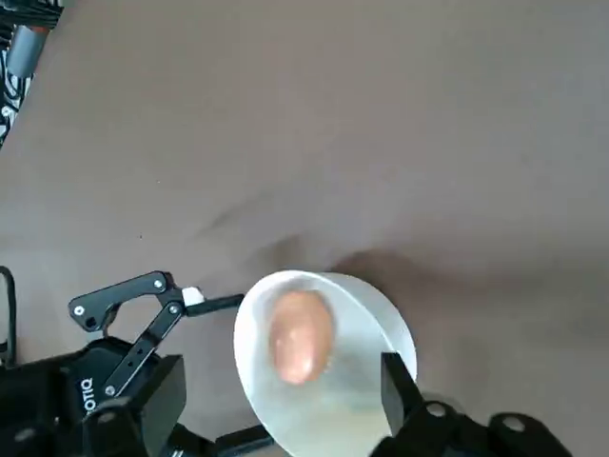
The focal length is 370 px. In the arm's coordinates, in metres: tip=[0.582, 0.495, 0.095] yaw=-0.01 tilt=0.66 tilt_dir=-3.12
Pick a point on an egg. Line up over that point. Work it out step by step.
Egg: pixel (301, 334)
Where the gripper would land: (380, 303)
Gap right in the image: about -0.028 m
Gap up in the image: about -0.012 m
Image right, in the arm's axes = (cos(yaw), sin(yaw)) = (cos(-0.01), sin(-0.01)) = (1.000, -0.010)
Image up, in the arm's axes = (-sin(yaw), cos(yaw)) = (0.010, 1.000)
Move = gap right * image right + gap up * image up = -0.028 * (1.000, -0.010) + (-0.012) * (0.010, 1.000) = (-0.028, -0.012) m
New position = tip + move = (0.582, 0.495) + (-0.028, -0.012) = (0.554, 0.483) m
Length of the move = sqrt((-0.028)^2 + (-0.012)^2) = 0.030 m
Lined up to begin with (within 0.02 m)? 0.030 >= 0.02, so no
